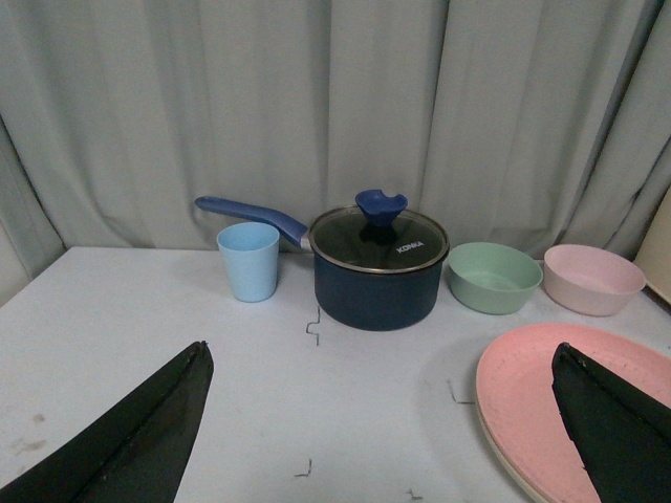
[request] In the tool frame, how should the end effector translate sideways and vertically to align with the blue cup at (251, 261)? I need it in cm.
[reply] left by 10.9 cm; down by 18.7 cm
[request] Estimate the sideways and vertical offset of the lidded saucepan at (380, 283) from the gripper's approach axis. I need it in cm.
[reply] right by 4.1 cm; down by 18.3 cm
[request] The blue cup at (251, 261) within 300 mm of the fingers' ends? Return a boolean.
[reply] false
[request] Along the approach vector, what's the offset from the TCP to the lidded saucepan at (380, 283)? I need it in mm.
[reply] ~303 mm
